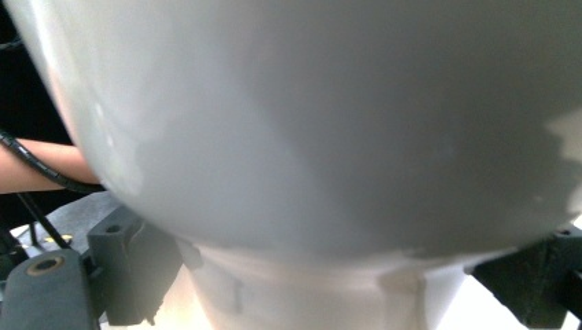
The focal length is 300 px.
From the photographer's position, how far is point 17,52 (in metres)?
0.941

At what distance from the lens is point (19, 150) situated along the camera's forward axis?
327 mm

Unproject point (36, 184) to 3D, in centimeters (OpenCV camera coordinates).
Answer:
(-29.2, 2.3, 34.1)

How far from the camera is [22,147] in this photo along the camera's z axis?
33.0 centimetres

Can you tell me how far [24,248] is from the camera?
1349 mm

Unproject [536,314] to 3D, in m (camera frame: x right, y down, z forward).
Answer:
(0.057, 0.034, 0.068)

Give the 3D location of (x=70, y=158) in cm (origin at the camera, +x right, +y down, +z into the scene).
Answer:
(-25.5, -0.7, 34.3)

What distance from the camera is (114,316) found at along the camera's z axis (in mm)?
72

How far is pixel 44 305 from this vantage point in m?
0.054

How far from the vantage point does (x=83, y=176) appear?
350mm

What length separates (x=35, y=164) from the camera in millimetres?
329

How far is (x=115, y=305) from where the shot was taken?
0.234ft
